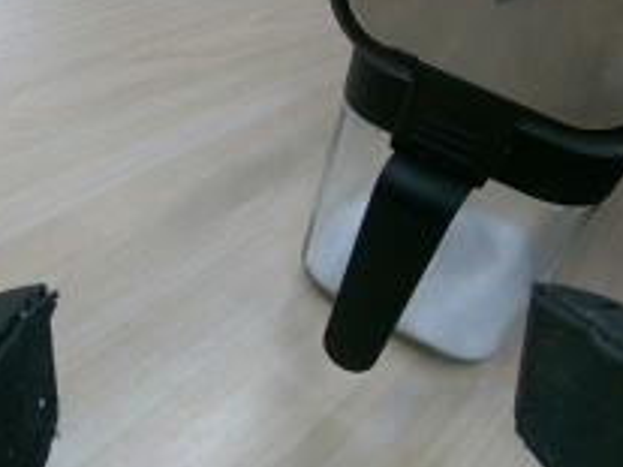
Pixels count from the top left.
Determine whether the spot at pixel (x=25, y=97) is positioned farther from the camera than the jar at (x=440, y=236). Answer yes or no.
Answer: Yes
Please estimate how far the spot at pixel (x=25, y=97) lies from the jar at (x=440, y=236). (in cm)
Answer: 20.5 centimeters
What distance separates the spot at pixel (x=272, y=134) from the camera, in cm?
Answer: 29.1 centimeters
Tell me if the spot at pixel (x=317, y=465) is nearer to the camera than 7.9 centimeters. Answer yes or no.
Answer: No
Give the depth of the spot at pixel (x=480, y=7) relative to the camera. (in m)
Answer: 0.132 meters
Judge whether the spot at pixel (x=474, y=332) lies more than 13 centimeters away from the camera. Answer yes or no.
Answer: Yes
